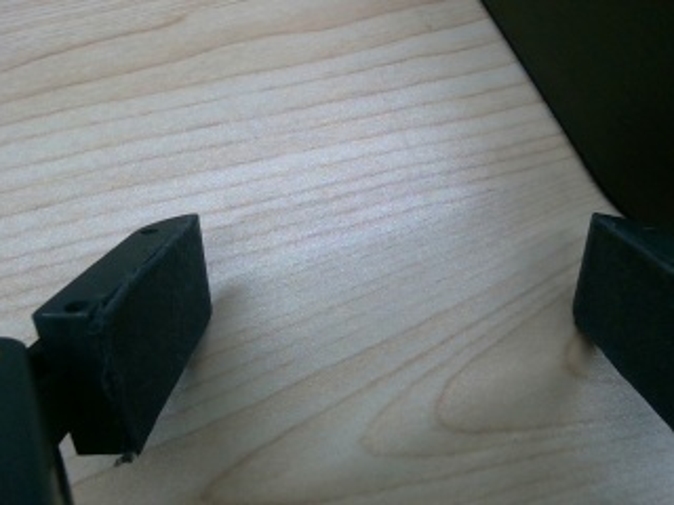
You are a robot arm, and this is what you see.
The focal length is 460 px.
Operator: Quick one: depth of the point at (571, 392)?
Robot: 9.1 cm.
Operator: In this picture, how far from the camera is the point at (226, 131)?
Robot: 12.1 cm.
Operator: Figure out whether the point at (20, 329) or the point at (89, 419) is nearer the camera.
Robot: The point at (89, 419).
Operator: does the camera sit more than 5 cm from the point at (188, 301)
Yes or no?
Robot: Yes.
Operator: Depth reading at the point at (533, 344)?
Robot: 9.5 cm.
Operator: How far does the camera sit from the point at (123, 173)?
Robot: 11.7 cm.
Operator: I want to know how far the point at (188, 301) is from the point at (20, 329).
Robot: 4.5 cm.
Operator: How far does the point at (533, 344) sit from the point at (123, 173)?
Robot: 10.5 cm.
